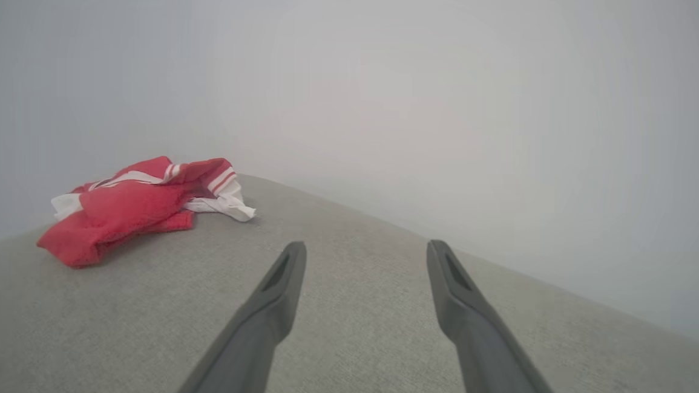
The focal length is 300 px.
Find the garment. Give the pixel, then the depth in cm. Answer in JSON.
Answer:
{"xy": [131, 213], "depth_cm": 35.8}

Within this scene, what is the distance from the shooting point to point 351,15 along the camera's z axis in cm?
46.6

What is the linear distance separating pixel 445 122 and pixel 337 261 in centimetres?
26.2

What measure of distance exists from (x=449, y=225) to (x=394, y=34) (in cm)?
31.0

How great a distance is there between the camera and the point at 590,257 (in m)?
0.381

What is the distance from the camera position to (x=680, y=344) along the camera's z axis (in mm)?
268

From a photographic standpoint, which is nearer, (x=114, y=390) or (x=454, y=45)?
(x=114, y=390)

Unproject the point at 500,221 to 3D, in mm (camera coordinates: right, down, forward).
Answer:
(226, 38, 436)

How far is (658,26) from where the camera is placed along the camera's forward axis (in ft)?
0.924

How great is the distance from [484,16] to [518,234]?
30.2 centimetres

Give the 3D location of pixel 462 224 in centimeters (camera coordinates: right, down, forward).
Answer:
(18.2, 4.4, 47.1)

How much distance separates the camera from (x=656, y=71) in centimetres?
29.3

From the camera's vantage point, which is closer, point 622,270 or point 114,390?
point 114,390

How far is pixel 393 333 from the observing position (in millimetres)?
260

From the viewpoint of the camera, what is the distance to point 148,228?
381 mm

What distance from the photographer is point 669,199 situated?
31.7cm

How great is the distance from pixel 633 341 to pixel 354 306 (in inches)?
10.80
